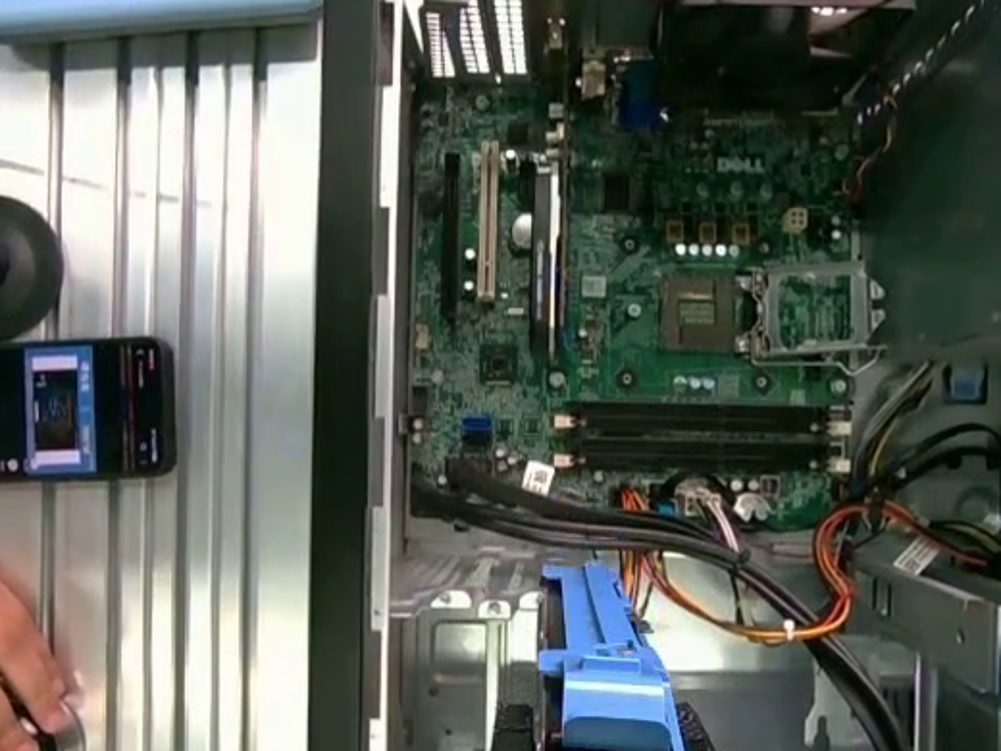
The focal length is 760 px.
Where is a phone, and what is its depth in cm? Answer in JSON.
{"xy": [47, 409], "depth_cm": 42.8}
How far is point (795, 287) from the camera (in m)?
0.42
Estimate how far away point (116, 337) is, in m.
0.43
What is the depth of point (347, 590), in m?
0.27
